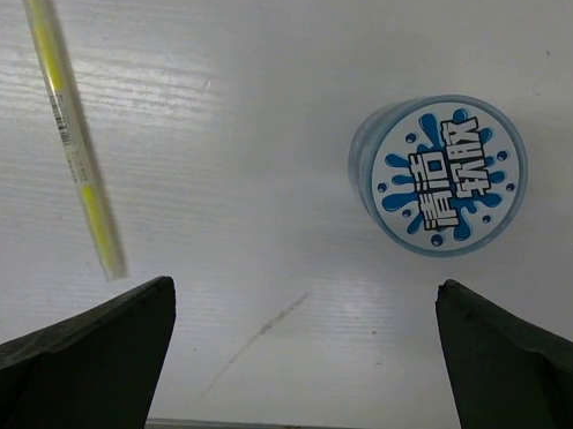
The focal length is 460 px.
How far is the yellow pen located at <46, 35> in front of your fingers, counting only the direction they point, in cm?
Around 13.0 centimeters
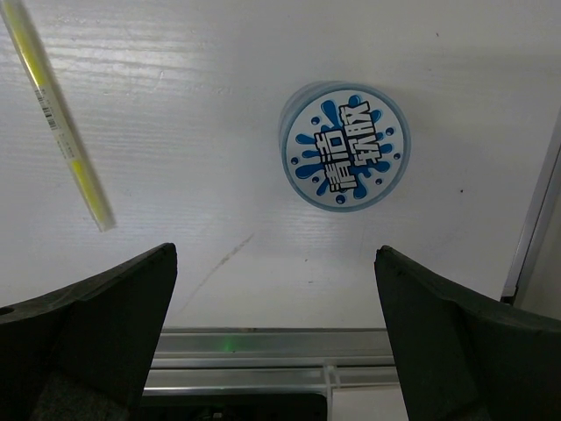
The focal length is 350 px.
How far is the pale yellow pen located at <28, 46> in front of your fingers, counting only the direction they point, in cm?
Around 12.2 centimeters
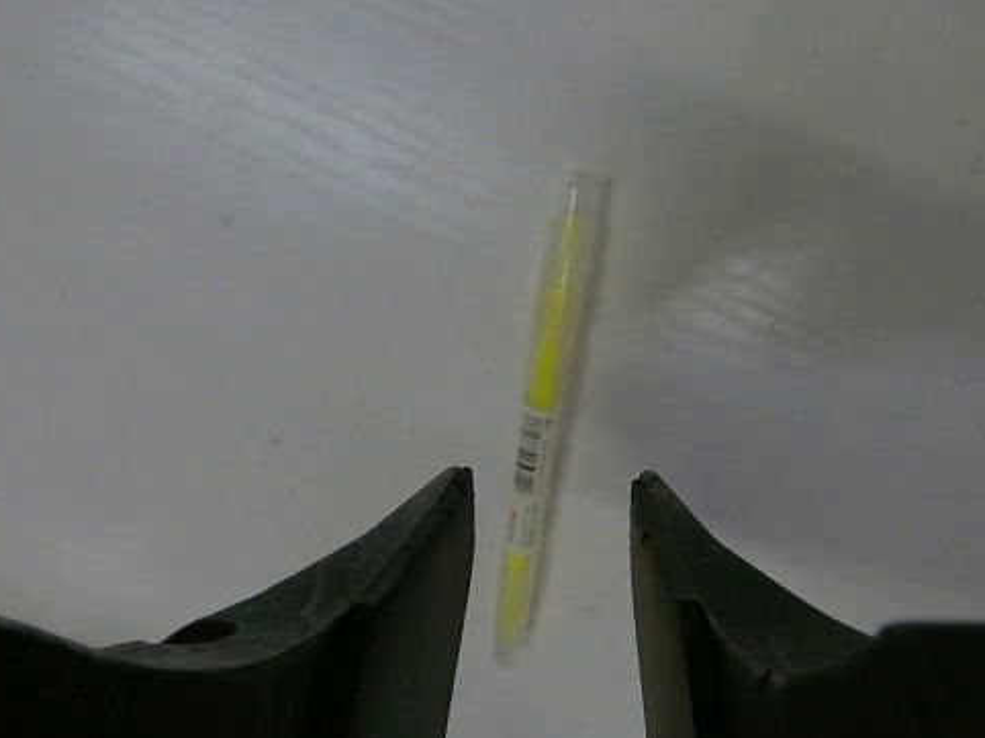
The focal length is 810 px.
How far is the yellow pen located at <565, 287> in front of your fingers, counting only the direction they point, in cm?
Around 4.1 centimeters
